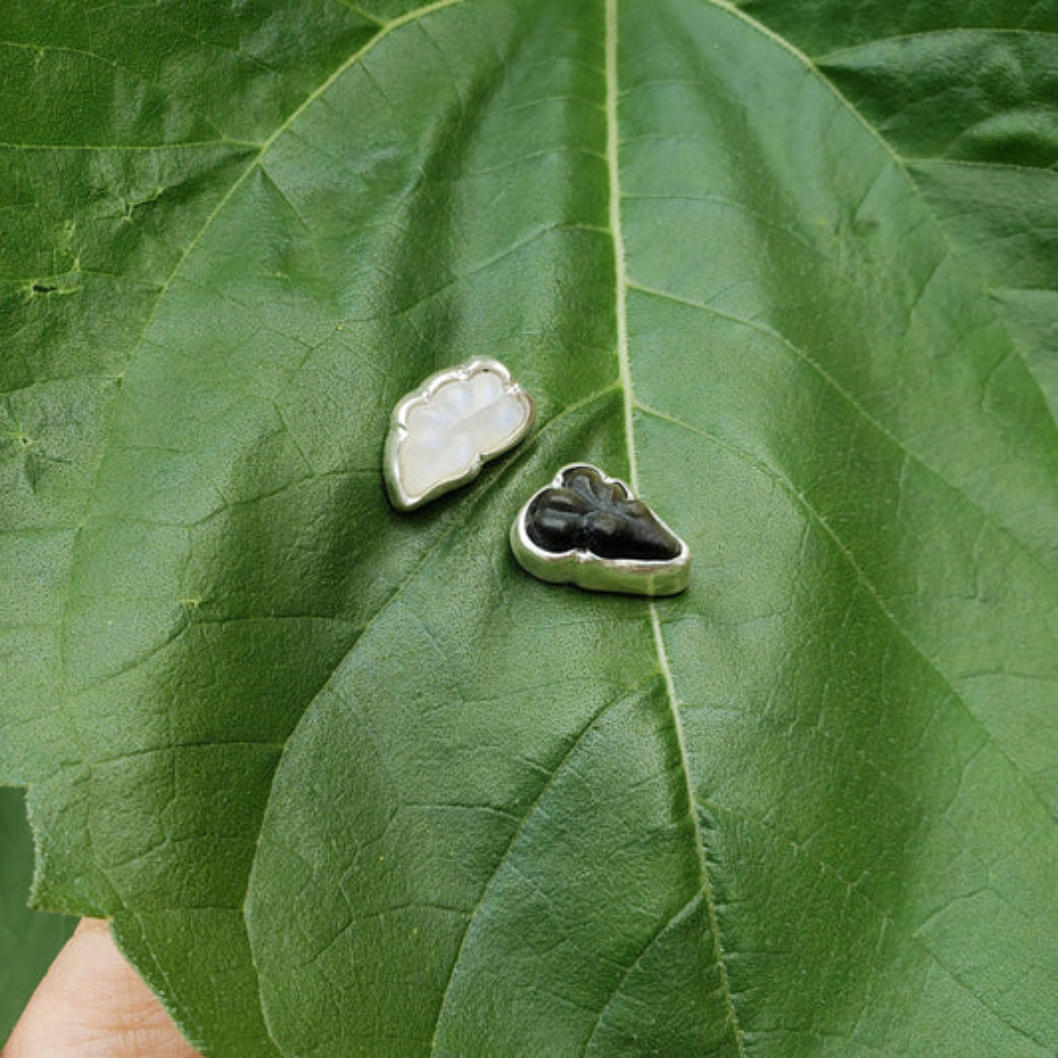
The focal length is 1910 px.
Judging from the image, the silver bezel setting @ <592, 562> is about 1.6 cm long.
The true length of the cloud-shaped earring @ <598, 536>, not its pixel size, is 1.5 cm.
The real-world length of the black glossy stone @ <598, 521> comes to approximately 1.3 cm.
